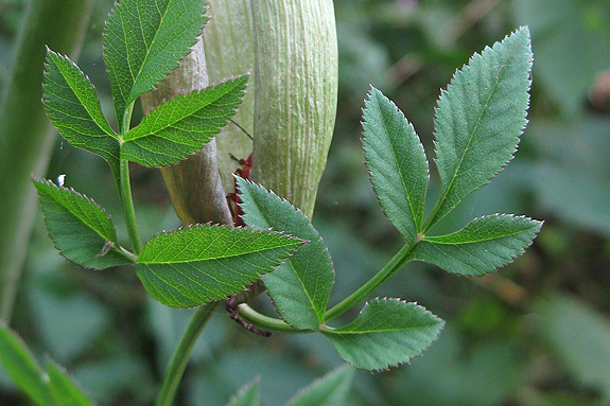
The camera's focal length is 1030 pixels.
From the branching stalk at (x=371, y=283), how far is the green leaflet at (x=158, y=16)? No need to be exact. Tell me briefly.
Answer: I'd say 5 centimeters.
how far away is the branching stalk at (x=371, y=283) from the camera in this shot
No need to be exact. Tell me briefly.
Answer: Close to 15 centimeters.
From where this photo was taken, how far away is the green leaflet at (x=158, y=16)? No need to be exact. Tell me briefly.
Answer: I'd estimate 14 centimeters.
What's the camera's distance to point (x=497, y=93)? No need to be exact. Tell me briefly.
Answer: Estimated at 15 centimeters.
